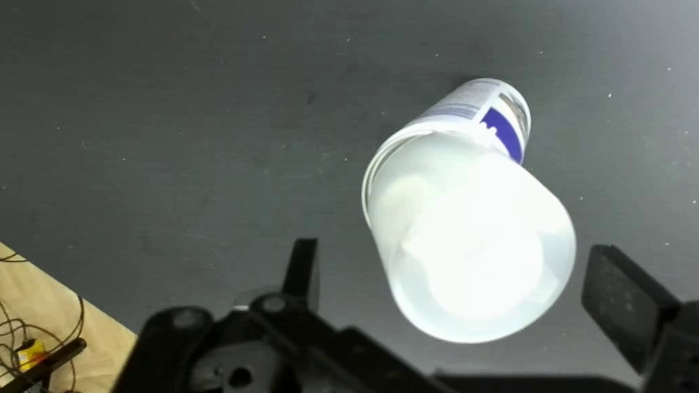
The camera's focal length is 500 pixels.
point (648, 291) observed depth:
12.6 cm
point (601, 230) observed depth:
34.4 cm
point (35, 72) observed depth:
48.7 cm
point (36, 162) observed depth:
53.0 cm
point (149, 387) observed depth:
8.8 cm
